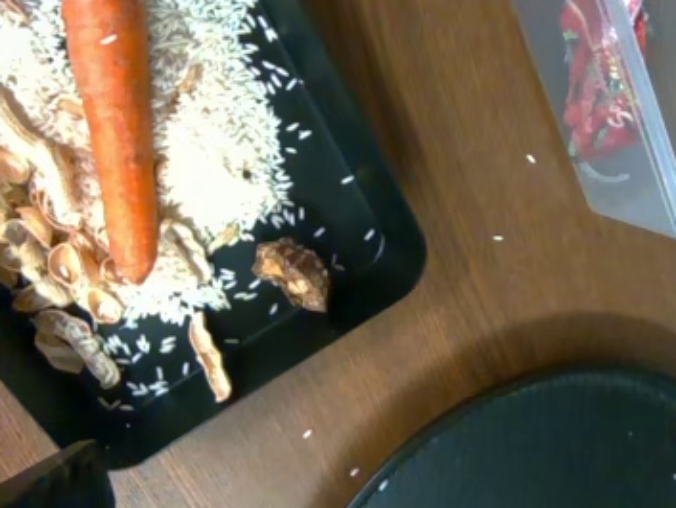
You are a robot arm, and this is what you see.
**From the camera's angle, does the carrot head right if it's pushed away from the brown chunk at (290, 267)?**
no

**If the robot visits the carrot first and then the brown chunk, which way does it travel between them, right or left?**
right

